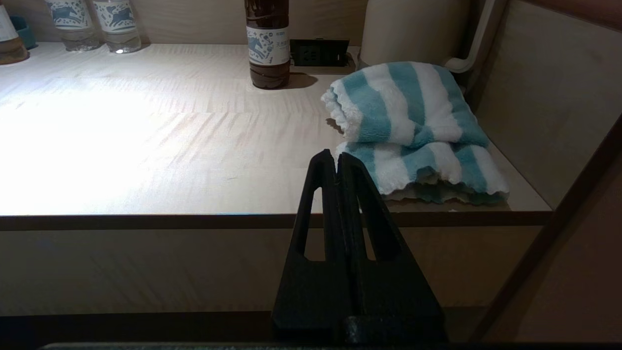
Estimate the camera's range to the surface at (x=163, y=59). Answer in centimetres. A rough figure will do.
62 centimetres
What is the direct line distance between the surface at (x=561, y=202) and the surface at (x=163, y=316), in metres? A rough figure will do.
0.45 metres
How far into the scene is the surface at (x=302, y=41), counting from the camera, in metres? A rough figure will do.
0.60 metres
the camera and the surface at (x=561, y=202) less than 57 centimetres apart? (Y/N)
Y
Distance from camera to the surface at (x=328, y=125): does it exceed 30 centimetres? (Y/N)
Y
